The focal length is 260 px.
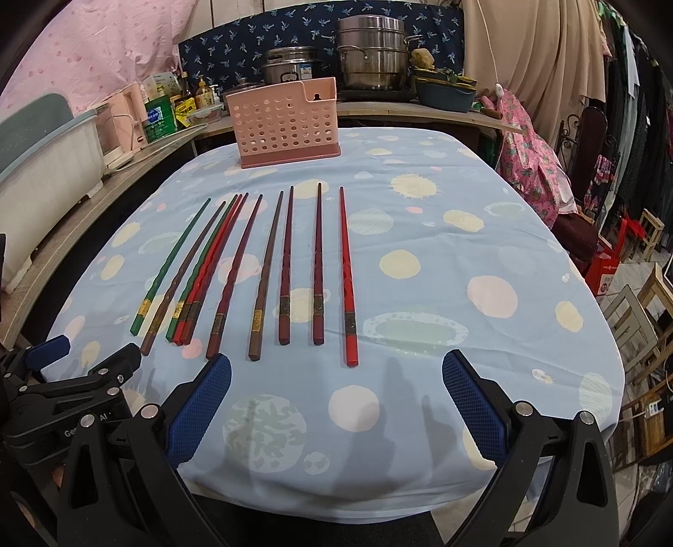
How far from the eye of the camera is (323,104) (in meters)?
0.353

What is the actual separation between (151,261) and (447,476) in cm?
35.2

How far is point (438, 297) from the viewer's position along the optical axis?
0.191 metres

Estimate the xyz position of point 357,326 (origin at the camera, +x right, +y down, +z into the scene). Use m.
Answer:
(0.013, 0.030, 0.180)

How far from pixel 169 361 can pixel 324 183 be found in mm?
283

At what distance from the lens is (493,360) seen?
0.149 meters

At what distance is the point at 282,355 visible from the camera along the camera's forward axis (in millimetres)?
169

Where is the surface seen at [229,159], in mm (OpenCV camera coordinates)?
(-235, -267, 483)

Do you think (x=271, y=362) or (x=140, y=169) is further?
(x=140, y=169)

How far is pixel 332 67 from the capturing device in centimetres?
95.5

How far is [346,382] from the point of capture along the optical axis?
0.152 meters

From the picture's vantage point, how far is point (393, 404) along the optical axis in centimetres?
13.9

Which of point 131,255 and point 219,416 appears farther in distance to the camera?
point 131,255

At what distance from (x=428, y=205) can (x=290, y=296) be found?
0.630 ft

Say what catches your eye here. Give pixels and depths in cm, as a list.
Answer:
- tablecloth [421,236]: 24.3 cm

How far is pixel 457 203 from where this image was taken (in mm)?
285

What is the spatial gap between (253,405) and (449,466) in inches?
4.83
